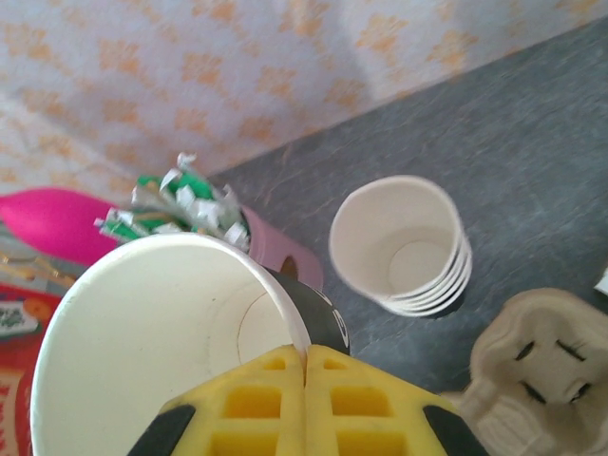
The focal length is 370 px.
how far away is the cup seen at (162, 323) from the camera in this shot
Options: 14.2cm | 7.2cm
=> 14.2cm
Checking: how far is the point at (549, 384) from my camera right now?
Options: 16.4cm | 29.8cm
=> 29.8cm
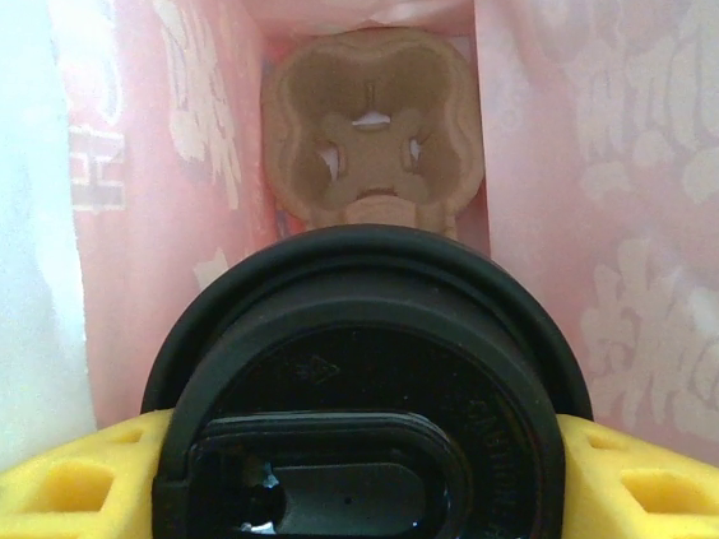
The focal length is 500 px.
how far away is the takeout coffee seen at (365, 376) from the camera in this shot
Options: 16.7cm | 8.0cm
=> 8.0cm
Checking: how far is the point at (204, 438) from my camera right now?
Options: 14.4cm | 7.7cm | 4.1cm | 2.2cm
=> 7.7cm
